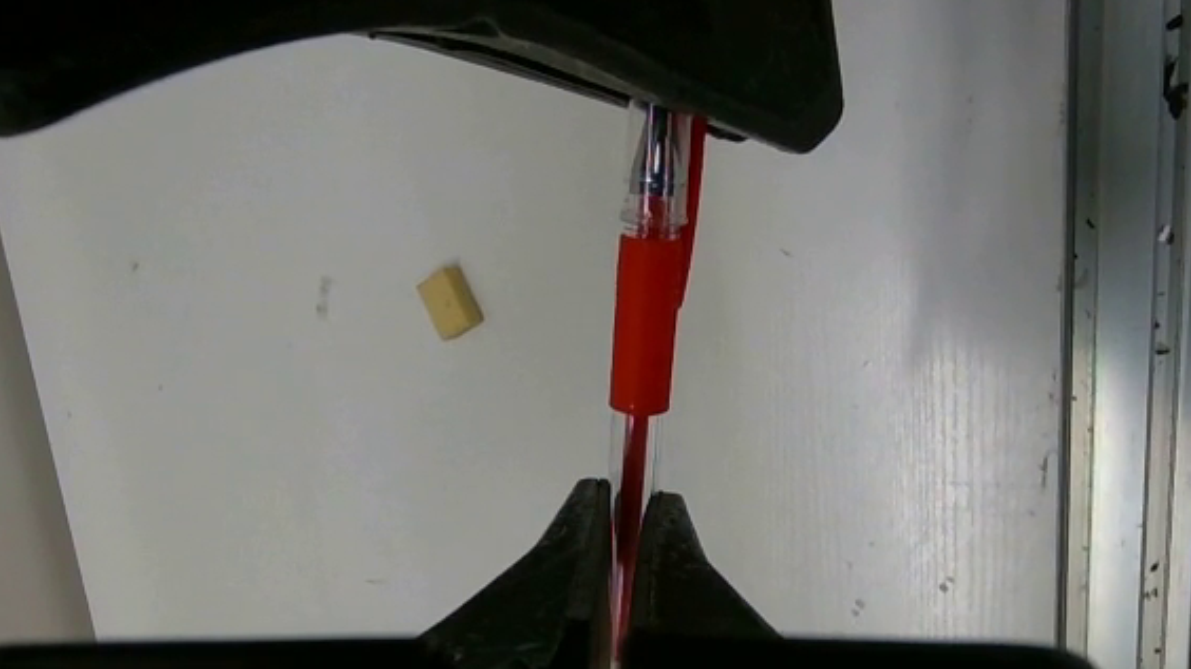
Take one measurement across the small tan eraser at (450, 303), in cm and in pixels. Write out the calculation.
True size ≈ 3.3 cm
Edge pixels: (435, 273), (465, 332)
Size in the image = √((465 − 435)² + (332 − 273)²) = 66 px
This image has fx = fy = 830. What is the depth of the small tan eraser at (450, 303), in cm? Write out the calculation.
Depth = focal length × true size / size in the image = 830 × 3.3 / 66 = 41.5 cm
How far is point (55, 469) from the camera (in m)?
0.635
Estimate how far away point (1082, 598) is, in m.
0.344
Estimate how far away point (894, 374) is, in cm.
35.1
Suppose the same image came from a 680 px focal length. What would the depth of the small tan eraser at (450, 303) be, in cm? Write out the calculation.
Depth = focal length × true size / size in the image = 680 × 3.3 / 66 = 34.0 cm
